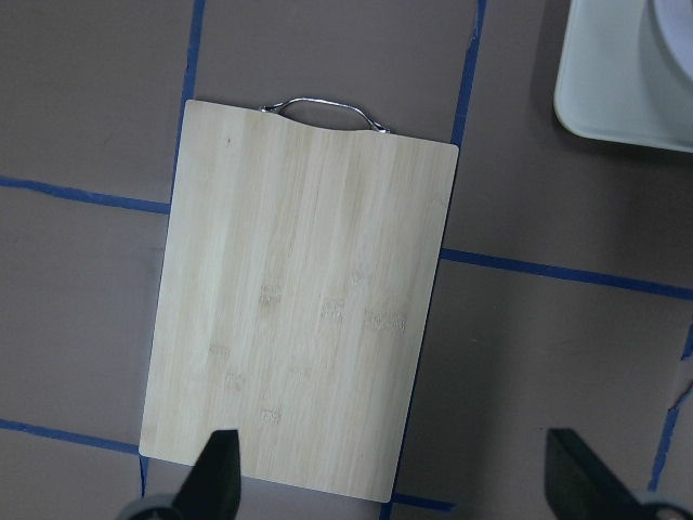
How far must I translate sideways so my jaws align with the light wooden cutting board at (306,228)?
53 millimetres left
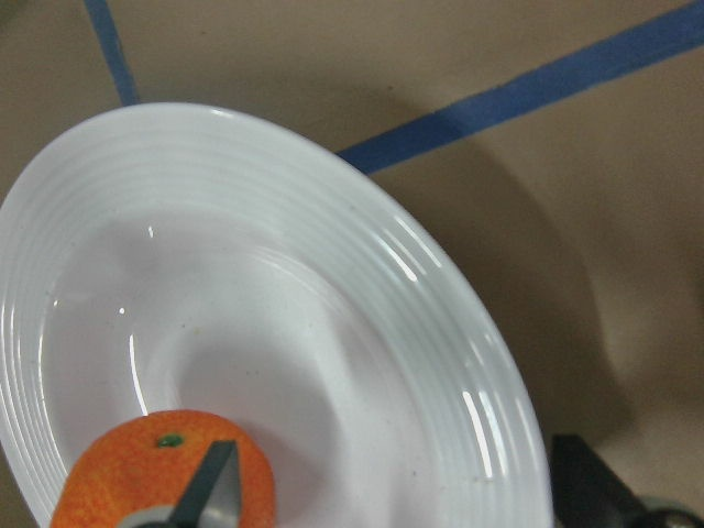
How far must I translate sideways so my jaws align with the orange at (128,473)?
80 millimetres left
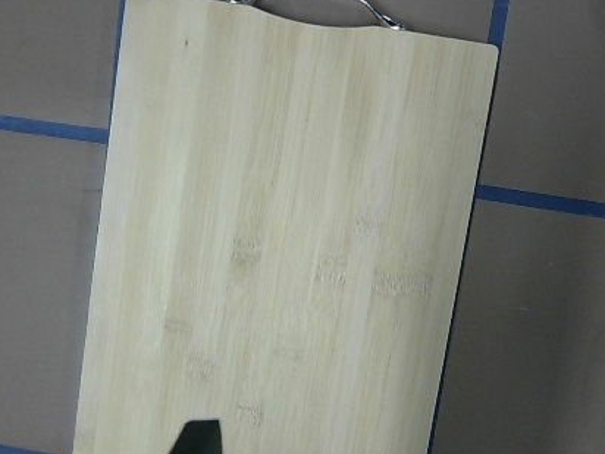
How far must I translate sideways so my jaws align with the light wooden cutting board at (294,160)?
65 millimetres left
